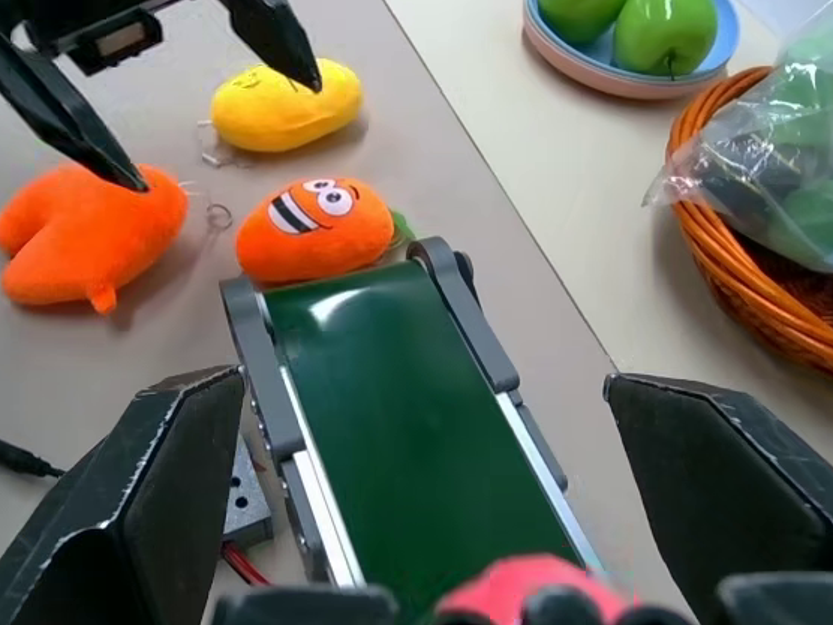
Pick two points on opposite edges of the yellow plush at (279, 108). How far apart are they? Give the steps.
Physical size ≈ 10.5 cm
Endpoints: (210, 115), (362, 100)
Size in the image = √((362 − 210)² + (115 − 100)²) = 153 px
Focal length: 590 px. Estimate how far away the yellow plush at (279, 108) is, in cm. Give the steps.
Distance = focal length × physical size ÷ size in the image = 590 × 10.5 ÷ 153 = 40.5 cm
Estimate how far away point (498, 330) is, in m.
0.353
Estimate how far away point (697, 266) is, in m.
0.399
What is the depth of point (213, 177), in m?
0.392
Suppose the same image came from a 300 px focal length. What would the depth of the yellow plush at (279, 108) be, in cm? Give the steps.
Distance = focal length × physical size ÷ size in the image = 300 × 10.5 ÷ 153 = 20.6 cm
